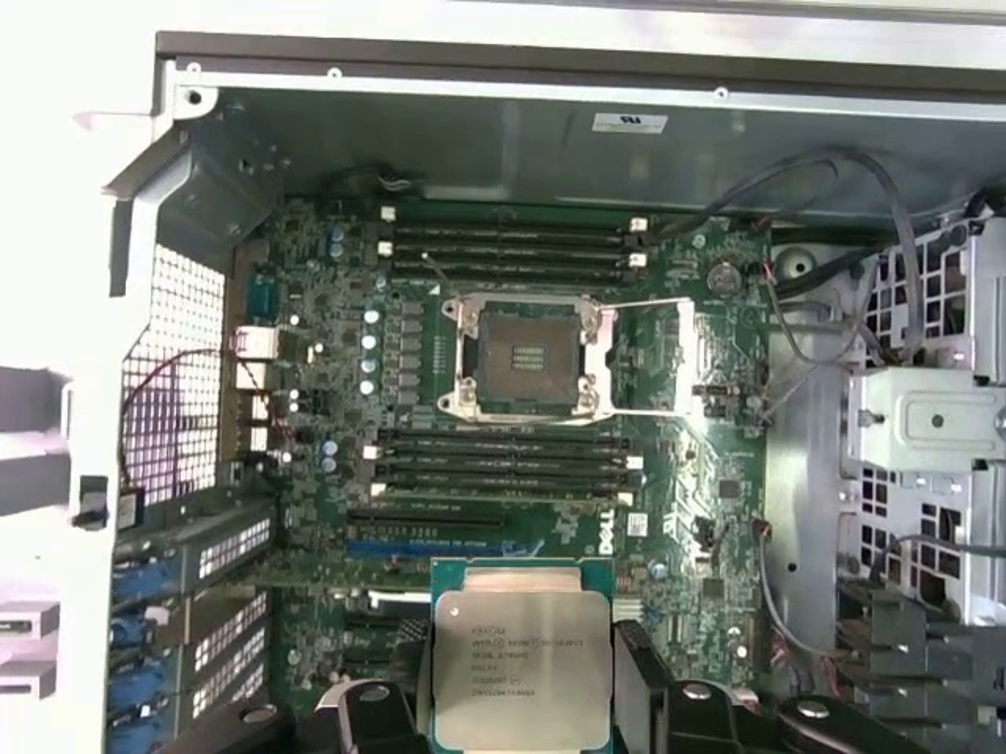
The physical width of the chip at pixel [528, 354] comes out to 5.9 centimetres.
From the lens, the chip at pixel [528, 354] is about 36.5 centimetres away.
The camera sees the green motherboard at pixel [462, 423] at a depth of 36.4 centimetres.
